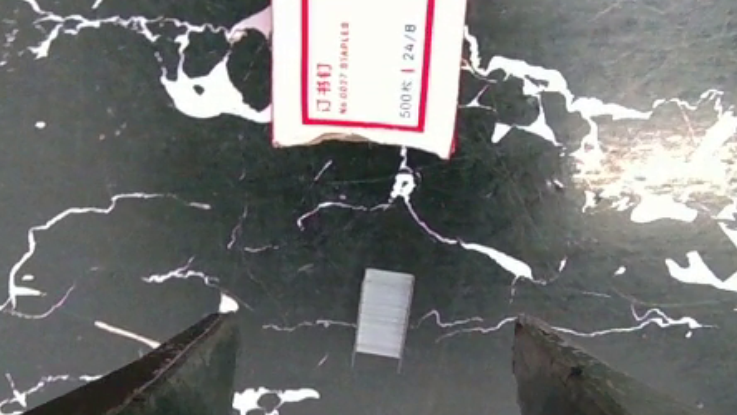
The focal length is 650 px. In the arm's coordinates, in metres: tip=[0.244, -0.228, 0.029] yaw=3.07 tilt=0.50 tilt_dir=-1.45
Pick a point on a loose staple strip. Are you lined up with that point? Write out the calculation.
Loose staple strip: pixel (382, 316)
Spot straight below the gripper: (381, 297)
Error right in the image ≈ 0.000 m
Error up in the image ≈ -0.005 m
Image right, in the arm's axes = (cos(yaw), sin(yaw)) = (cos(3.07), sin(3.07)) = (-0.997, 0.072)
Image up, in the arm's axes = (-sin(yaw), cos(yaw)) = (-0.072, -0.997)
Move = error right * image right + error up * image up = 0.000 * (-0.997, 0.072) + (-0.005) * (-0.072, -0.997) = (0.000, 0.005) m
Goal = tip + move = (0.244, -0.228) + (0.000, 0.005) = (0.244, -0.223) m
Distance to move = sqrt(0.000^2 + 0.005^2) = 0.005 m
Lined up (within 0.02 m)? 0.005 < 0.02, so yes
